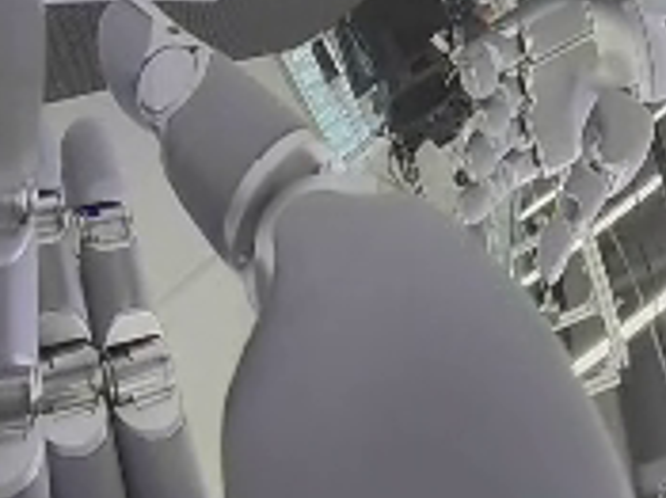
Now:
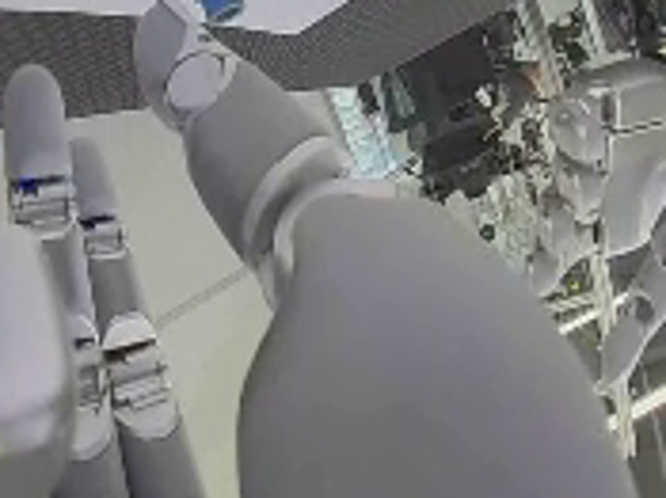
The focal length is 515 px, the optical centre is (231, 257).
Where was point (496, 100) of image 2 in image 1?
[453, 44]
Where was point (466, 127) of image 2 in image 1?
[427, 76]
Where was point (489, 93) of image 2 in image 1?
[444, 38]
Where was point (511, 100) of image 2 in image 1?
[466, 42]
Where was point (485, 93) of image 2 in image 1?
[440, 38]
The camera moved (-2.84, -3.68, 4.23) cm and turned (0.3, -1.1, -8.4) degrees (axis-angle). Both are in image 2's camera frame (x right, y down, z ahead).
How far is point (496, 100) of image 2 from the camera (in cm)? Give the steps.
Same point in image 1: (453, 44)
Lens distortion: too large to triangulate
Depth ≈ 165.4 cm
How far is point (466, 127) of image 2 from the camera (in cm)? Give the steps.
Same point in image 1: (427, 76)
Lens distortion: too large to triangulate
Depth ≈ 175.5 cm
